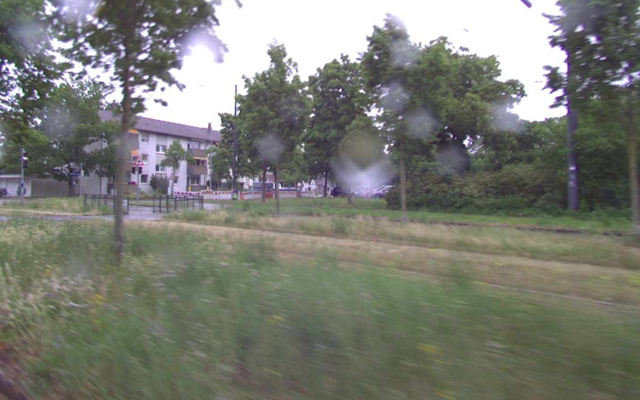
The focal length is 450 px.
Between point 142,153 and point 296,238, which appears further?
point 142,153

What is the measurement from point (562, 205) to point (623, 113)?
12.5 meters

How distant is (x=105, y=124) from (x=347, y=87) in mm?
30957

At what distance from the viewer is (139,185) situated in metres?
58.8

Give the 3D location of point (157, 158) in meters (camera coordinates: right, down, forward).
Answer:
(-23.13, -5.74, 61.60)

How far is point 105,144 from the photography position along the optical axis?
176 feet

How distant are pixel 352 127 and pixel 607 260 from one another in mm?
17625

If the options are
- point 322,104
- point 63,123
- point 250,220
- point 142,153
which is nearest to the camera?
point 250,220

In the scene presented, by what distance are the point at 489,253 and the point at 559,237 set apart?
8.18ft

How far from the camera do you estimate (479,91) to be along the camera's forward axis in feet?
88.0

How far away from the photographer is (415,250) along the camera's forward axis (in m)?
10.9

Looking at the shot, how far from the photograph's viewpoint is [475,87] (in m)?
26.8

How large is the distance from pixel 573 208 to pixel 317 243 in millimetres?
15110

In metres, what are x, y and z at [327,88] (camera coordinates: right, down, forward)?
(0.48, -6.95, 28.28)

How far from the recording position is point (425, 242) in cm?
1200

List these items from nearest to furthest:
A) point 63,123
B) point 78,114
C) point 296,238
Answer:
point 296,238
point 78,114
point 63,123

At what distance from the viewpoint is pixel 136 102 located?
6.52 metres

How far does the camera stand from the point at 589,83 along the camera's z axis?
11255mm

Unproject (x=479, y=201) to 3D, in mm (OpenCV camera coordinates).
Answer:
(8392, 22, 24334)

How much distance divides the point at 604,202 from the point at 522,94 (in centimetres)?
934

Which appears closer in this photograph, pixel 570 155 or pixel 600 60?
pixel 600 60

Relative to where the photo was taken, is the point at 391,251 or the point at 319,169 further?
the point at 319,169

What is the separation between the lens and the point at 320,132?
28.6 m
